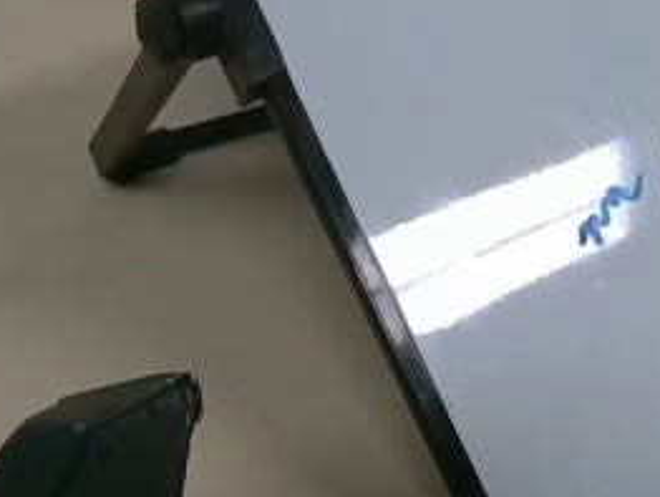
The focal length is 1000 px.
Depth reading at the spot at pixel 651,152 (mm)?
About 204 millimetres
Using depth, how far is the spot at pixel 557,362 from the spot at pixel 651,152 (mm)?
About 52 millimetres
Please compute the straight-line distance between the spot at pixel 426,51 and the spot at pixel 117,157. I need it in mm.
About 95 millimetres
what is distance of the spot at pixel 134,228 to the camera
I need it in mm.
About 259 millimetres
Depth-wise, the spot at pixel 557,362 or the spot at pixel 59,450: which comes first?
The spot at pixel 59,450
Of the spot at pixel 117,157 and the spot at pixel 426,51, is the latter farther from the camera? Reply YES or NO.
NO
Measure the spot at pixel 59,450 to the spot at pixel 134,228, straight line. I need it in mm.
About 186 millimetres
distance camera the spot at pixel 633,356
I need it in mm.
About 189 millimetres
